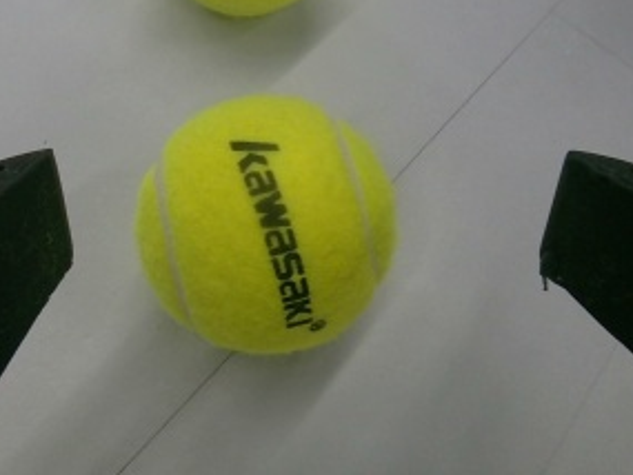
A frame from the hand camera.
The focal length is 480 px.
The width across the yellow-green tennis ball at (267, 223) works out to 5.7cm.
